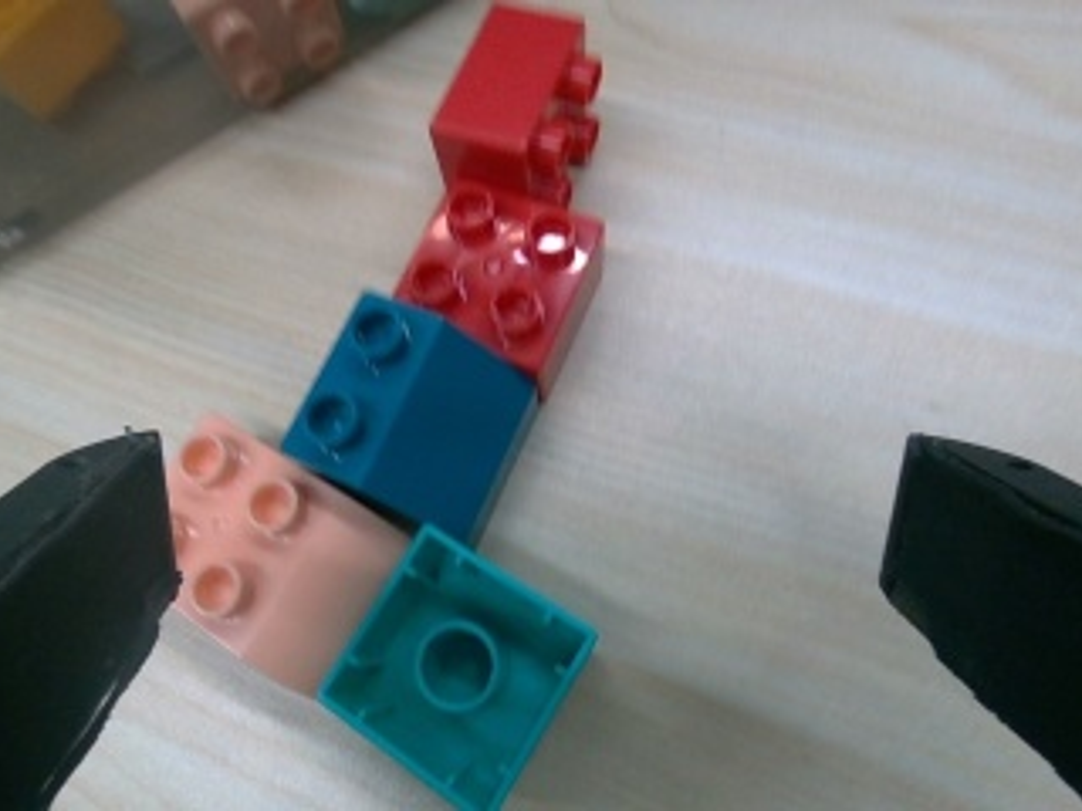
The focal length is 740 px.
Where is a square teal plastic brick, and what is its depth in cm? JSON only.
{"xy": [448, 684], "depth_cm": 11.5}
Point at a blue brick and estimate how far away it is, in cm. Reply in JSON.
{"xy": [417, 410], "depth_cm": 12.1}
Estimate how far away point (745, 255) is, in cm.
15.0
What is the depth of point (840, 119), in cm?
15.6
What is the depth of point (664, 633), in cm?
12.9
